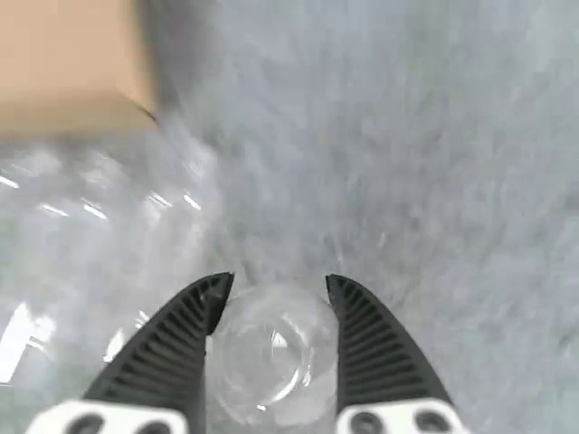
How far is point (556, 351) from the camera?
0.272 m

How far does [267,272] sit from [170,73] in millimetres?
120

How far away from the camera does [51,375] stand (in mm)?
218

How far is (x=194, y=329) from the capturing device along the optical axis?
0.344 feet

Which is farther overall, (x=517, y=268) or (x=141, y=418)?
(x=517, y=268)

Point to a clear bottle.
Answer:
(268, 357)

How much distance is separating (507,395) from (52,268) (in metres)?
0.287

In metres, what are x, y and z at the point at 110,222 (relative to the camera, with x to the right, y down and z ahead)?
(-0.100, 0.003, 0.218)

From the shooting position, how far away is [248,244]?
230mm

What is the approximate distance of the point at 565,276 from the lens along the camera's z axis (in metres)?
0.268

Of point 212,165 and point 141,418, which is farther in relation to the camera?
point 212,165

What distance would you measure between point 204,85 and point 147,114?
34 mm

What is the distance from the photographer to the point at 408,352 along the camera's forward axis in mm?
96

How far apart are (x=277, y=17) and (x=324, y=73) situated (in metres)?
0.039

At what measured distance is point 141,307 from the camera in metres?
0.223

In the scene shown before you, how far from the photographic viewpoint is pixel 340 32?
229 mm

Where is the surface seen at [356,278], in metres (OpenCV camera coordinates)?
(0.035, 0.036, 0.243)
